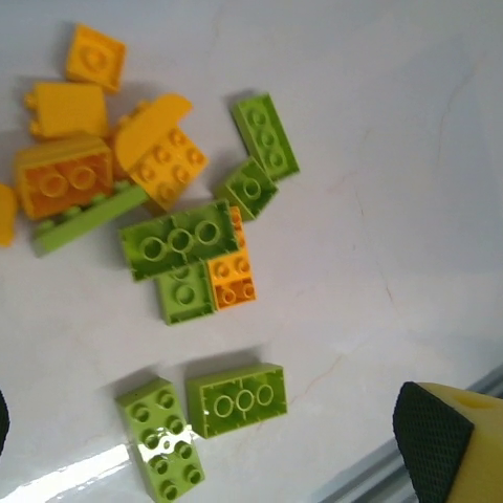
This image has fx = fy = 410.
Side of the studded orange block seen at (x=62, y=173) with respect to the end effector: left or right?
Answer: Left.
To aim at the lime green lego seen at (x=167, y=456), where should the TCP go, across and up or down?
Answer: 0.017 m left, then 0.136 m down.
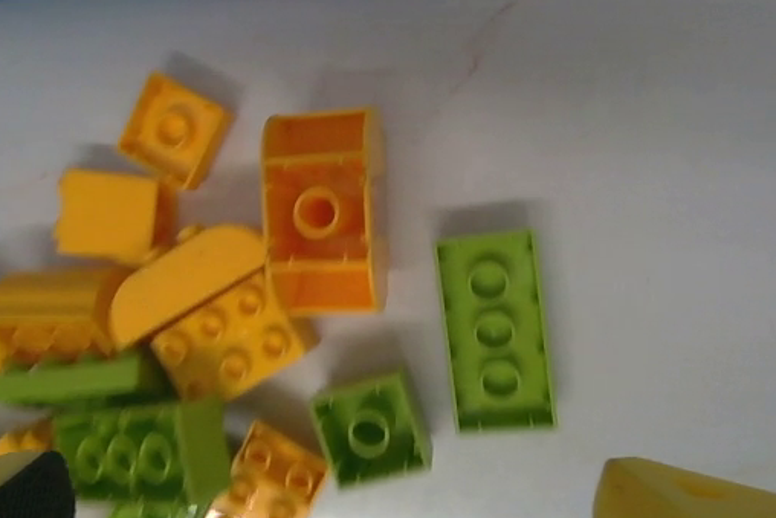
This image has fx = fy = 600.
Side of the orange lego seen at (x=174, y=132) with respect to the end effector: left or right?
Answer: Left.
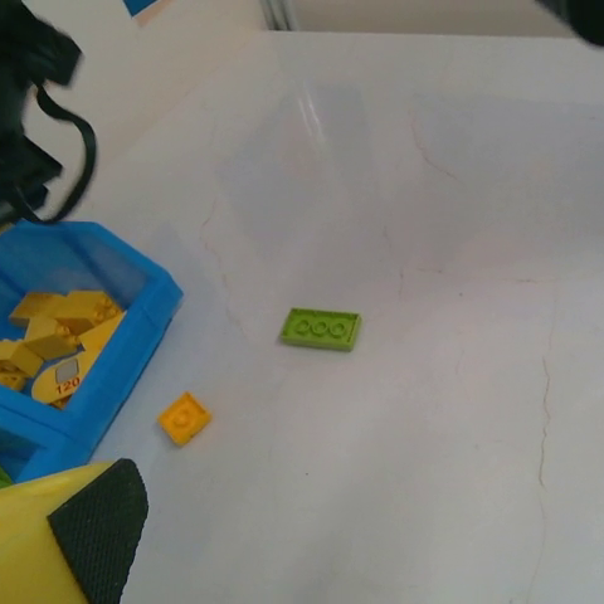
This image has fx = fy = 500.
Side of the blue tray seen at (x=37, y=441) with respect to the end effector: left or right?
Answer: Left.
